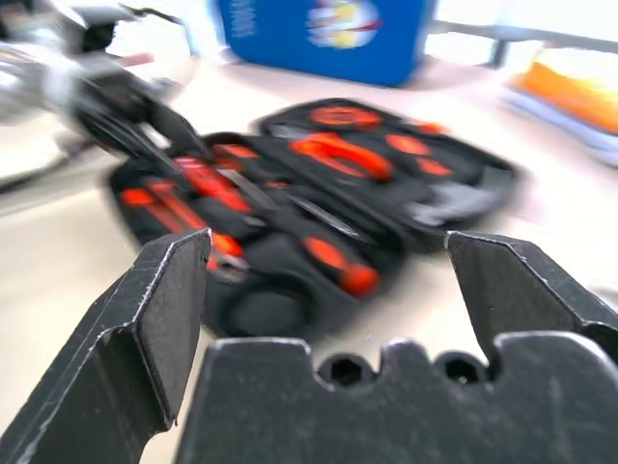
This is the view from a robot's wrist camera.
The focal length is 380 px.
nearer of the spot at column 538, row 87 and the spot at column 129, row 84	spot at column 129, row 84
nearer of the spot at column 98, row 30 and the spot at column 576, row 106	spot at column 98, row 30
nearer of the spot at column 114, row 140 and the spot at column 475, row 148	spot at column 114, row 140
